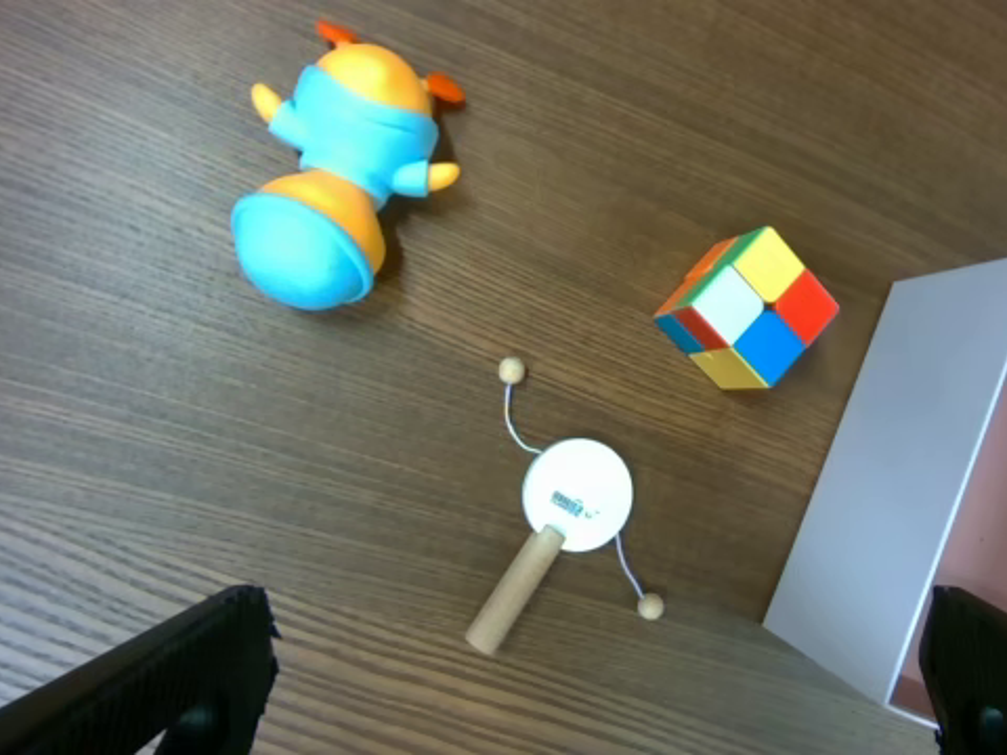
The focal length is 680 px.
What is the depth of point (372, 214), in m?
0.262
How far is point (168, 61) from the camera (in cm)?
27.2
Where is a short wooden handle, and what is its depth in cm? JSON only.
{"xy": [527, 569], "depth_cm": 29.2}
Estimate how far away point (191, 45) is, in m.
0.274
